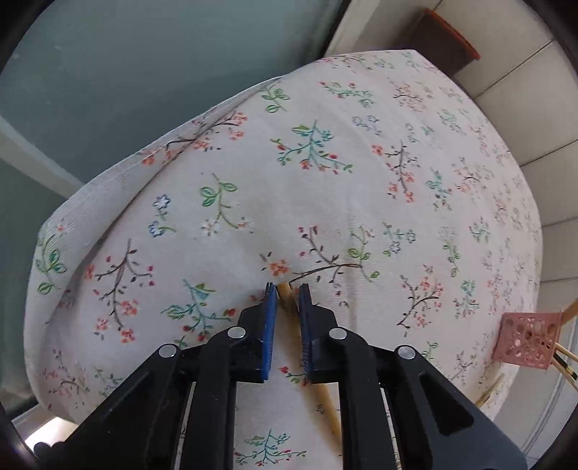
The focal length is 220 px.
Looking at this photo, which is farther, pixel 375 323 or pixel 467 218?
pixel 467 218

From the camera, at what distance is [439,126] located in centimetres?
21.8

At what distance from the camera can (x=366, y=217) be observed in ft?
0.55

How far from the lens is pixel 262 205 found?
0.15 meters

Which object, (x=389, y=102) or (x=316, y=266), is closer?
(x=316, y=266)

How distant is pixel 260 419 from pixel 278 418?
13mm

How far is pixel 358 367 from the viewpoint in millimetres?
61

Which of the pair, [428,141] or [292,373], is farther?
[428,141]

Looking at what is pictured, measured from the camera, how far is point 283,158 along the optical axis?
0.527 feet

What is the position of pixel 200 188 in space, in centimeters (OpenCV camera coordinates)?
(-6.2, -3.3, 14.4)

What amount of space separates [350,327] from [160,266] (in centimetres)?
14.2

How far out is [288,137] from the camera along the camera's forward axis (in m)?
0.17

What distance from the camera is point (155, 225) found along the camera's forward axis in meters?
0.13

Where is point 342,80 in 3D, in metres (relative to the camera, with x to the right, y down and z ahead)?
(0.058, -0.170, 0.193)

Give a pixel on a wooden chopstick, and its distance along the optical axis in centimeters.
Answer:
(323, 401), 12.5 centimeters

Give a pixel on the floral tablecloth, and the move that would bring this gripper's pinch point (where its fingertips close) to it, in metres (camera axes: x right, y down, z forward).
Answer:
(325, 181), offset (0.028, -0.077, 0.035)

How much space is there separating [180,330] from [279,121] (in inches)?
6.85

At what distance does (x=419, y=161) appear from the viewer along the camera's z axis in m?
0.19

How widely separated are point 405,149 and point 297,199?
133 millimetres
